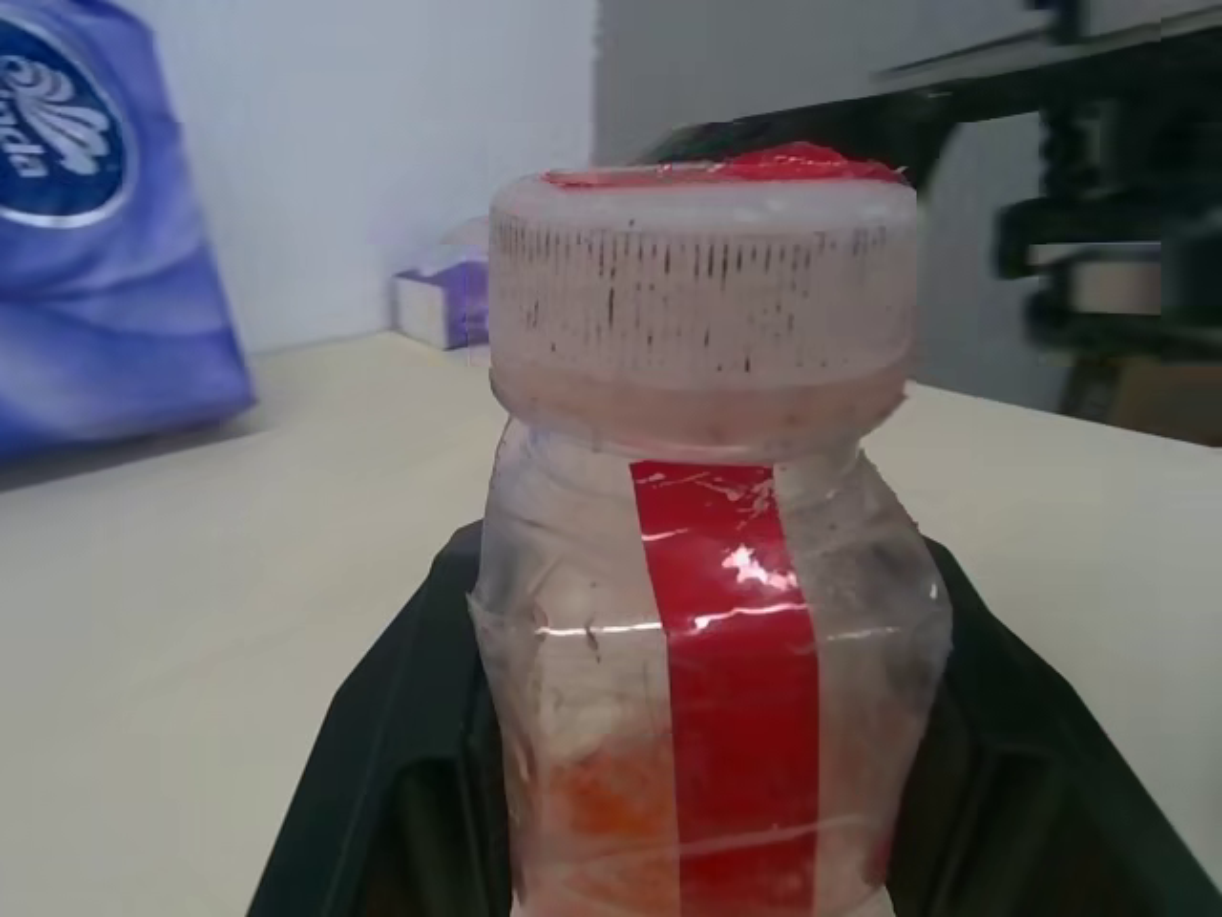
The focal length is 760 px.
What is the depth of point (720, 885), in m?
0.063
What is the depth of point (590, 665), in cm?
5.8
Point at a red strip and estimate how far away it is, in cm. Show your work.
Pixel: (736, 616)
Opposite edges: (673, 694), (817, 678)
Size in the image = √((817 - 673)² + (694 - 678)²) = 145 px
Real size ≈ 1.1 cm
Distance = focal length × real size / size in the image = 760 × 1.1 / 145 = 5.8 cm
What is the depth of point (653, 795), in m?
0.061
